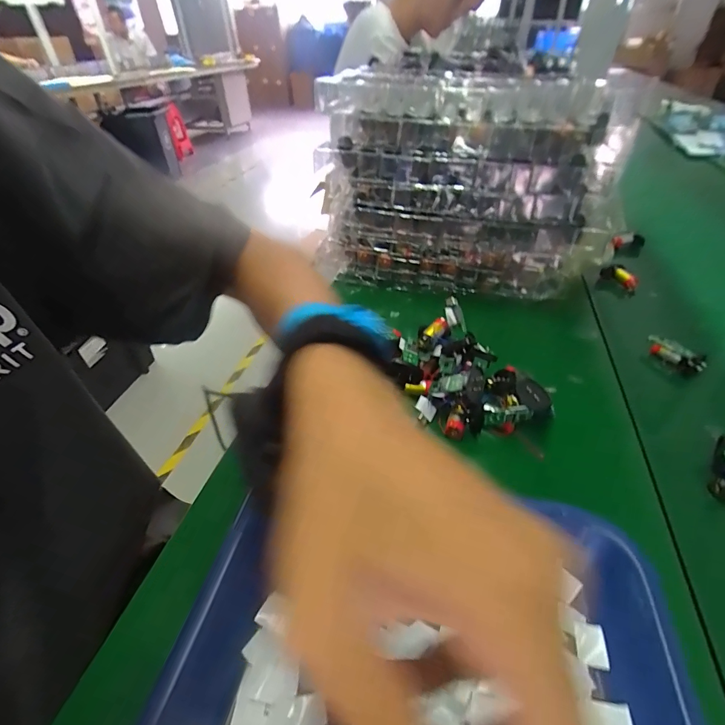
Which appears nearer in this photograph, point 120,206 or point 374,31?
point 120,206

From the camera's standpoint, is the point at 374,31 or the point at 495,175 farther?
the point at 374,31

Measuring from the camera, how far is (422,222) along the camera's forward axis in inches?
17.68

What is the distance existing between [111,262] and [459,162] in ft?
1.138

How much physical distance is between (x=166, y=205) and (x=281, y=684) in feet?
0.937

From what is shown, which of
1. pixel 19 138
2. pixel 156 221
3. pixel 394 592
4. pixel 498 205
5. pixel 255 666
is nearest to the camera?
pixel 394 592

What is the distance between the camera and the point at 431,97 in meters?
0.442

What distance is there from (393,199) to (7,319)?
377 mm

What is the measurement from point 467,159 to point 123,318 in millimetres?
362

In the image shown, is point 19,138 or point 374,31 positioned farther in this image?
point 374,31

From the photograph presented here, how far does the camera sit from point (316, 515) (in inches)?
4.57

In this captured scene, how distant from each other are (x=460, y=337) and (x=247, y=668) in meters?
0.289

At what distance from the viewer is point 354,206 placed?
46.3cm

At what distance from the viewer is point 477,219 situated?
17.47 inches

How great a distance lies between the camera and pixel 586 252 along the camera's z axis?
1.516 feet

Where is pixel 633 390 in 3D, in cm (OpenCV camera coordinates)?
(43.0, 4.4, 62.5)

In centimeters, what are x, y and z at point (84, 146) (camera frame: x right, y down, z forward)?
(-15.2, -11.8, 21.5)

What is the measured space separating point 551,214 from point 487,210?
6.8 cm

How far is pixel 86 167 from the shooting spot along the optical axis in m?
0.214

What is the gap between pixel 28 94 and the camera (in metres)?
0.191

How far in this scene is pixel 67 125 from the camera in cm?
20.8

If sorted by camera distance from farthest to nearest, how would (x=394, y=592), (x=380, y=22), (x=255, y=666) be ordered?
(x=380, y=22) → (x=255, y=666) → (x=394, y=592)

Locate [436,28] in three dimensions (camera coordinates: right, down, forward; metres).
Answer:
(0.254, -1.153, 1.357)
